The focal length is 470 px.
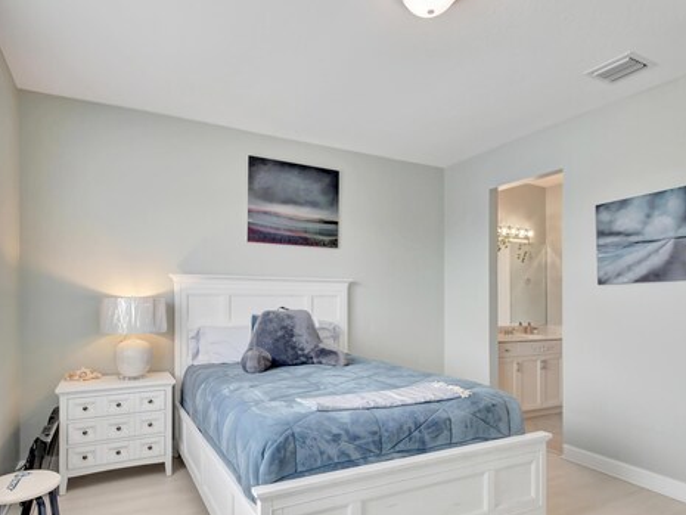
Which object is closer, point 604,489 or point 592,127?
point 604,489

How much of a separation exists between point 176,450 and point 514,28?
3541 mm

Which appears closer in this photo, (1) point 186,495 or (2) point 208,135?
(1) point 186,495

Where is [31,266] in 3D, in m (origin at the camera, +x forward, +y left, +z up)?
(3.23, 2.15, -0.06)

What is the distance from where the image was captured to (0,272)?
2691mm

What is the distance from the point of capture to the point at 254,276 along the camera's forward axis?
3951mm

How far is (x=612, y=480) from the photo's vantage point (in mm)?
3158

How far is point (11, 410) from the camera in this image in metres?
2.90

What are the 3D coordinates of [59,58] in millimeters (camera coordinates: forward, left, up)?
(2816, 1692, 1188)

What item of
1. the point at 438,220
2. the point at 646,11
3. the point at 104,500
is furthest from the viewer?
the point at 438,220

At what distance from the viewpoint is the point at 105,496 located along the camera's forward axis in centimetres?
283

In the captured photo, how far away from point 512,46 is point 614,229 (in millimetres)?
1551

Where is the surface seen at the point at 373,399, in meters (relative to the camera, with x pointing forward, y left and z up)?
(2.21, -0.15, -0.67)

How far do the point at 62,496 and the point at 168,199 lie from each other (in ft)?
6.97

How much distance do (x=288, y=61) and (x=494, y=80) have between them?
1.34 metres

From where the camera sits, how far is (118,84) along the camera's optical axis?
3171mm

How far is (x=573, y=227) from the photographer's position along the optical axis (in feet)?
12.0

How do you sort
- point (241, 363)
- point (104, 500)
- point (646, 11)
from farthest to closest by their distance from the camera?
point (241, 363), point (104, 500), point (646, 11)

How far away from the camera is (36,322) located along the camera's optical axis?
127 inches

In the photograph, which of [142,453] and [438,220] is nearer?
[142,453]

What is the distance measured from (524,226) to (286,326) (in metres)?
3.47

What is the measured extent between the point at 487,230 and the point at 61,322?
3.65 metres

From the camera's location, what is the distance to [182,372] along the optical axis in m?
3.56
